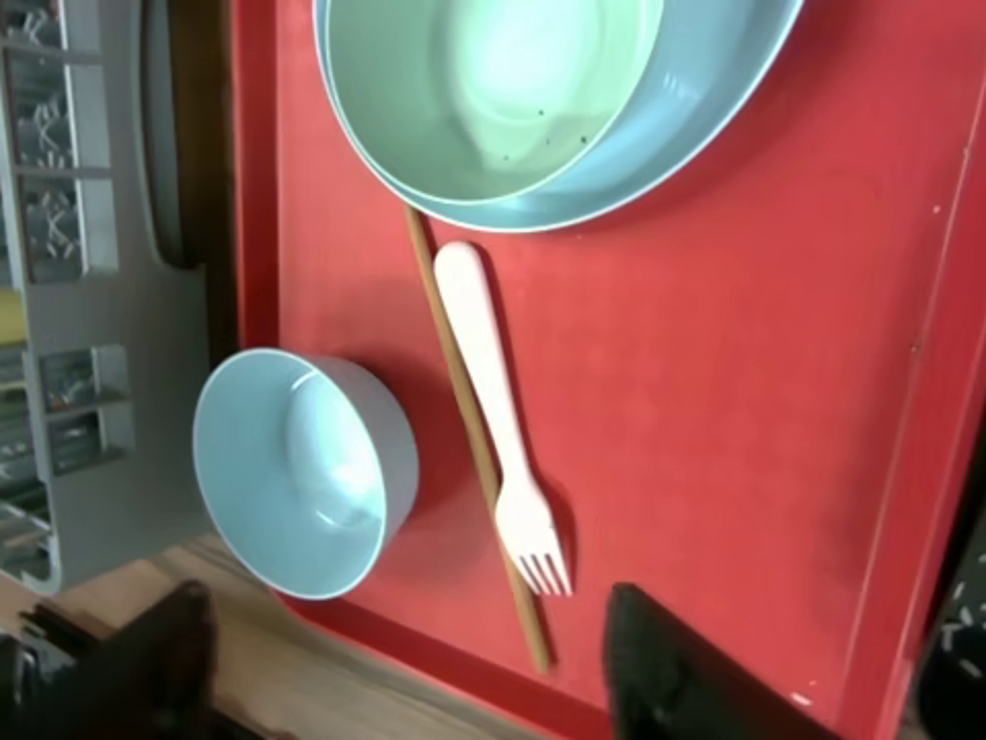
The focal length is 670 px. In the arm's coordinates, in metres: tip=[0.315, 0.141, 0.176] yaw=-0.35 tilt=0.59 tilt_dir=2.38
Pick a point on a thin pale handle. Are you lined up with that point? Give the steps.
Thin pale handle: pixel (459, 266)
Where the gripper would land: (667, 377)
Error right in the image ≈ -0.085 m
Error up in the image ≈ 0.038 m
Image right, in the arm's axes = (cos(yaw), sin(yaw)) = (cos(-0.35), sin(-0.35)) = (0.939, -0.343)
Image up, in the arm's axes = (-sin(yaw), cos(yaw)) = (0.343, 0.939)
Move = error right * image right + error up * image up = -0.085 * (0.939, -0.343) + 0.038 * (0.343, 0.939) = (-0.067, 0.065) m
New position = tip + move = (0.315, 0.141) + (-0.067, 0.065) = (0.248, 0.206) m
Distance to move = sqrt((-0.067)^2 + 0.065^2) = 0.093 m
Lined up (within 0.02 m)? 0.093 >= 0.02, so no
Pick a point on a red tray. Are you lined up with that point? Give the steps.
Red tray: pixel (754, 325)
Where the gripper would land: (667, 377)
Error right in the image ≈ 0.027 m
Error up in the image ≈ 0.022 m
Image right, in the arm's axes = (cos(yaw), sin(yaw)) = (cos(-0.35), sin(-0.35)) = (0.939, -0.343)
Image up, in the arm's axes = (-sin(yaw), cos(yaw)) = (0.343, 0.939)
Move = error right * image right + error up * image up = 0.027 * (0.939, -0.343) + 0.022 * (0.343, 0.939) = (0.033, 0.011) m
New position = tip + move = (0.315, 0.141) + (0.033, 0.011) = (0.348, 0.152) m
Distance to move = sqrt(0.033^2 + 0.011^2) = 0.035 m
Lined up (within 0.02 m)? 0.035 >= 0.02, so no
